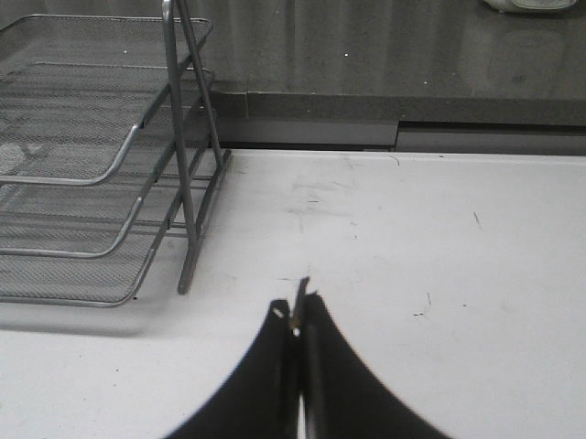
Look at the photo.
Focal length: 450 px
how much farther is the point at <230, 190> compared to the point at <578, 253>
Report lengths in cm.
Approximately 9.6 centimeters
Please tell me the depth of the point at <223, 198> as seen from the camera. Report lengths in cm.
Approximately 60.2 centimeters
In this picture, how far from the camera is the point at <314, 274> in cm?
Approximately 49.4 centimeters
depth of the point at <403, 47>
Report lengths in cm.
Approximately 78.6 centimeters
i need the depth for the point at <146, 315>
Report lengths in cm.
Approximately 45.1 centimeters
